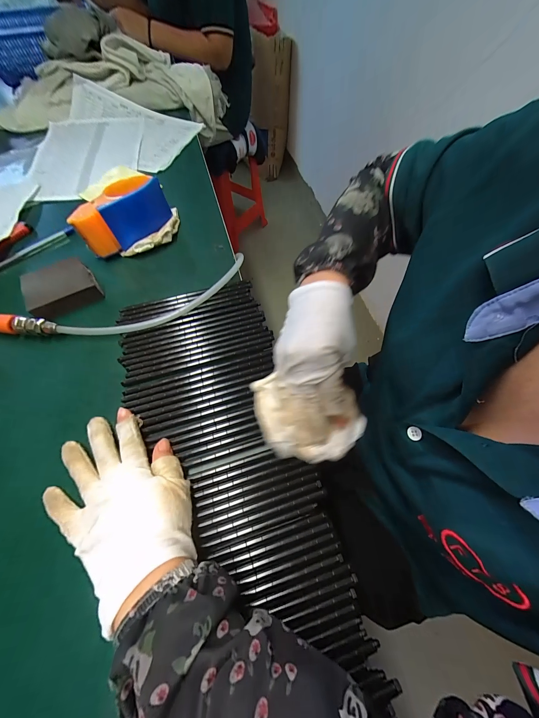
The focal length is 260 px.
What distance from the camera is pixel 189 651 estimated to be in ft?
0.445

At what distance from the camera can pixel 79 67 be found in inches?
23.72

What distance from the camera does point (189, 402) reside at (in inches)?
10.99

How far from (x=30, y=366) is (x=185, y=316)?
7.42 inches

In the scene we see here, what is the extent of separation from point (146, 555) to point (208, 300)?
10.58 inches

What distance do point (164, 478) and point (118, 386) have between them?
0.127m

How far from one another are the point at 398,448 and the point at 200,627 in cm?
18.4

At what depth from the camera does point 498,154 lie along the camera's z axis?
0.603ft

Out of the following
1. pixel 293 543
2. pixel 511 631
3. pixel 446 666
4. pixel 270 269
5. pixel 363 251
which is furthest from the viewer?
pixel 270 269

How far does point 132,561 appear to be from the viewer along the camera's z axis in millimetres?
179

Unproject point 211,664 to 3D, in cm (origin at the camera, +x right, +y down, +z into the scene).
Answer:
(-2.9, 15.5, 13.2)

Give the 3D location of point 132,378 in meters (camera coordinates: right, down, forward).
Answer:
(-0.155, 0.022, 0.293)

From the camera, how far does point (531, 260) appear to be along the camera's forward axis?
0.144 m

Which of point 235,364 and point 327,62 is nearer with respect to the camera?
point 235,364

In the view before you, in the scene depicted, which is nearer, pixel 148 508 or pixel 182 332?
pixel 148 508

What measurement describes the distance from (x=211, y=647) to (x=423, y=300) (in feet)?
0.890

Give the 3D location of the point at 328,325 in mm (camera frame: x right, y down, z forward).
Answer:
(49, -28, 217)

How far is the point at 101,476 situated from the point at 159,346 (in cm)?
14.4

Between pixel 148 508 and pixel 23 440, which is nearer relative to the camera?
pixel 148 508

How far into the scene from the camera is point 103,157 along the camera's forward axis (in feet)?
1.867

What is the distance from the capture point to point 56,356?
1.028 ft

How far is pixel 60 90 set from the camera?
582mm

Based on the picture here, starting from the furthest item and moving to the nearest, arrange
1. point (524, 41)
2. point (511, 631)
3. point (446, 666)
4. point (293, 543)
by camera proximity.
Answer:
point (524, 41) > point (446, 666) > point (293, 543) > point (511, 631)
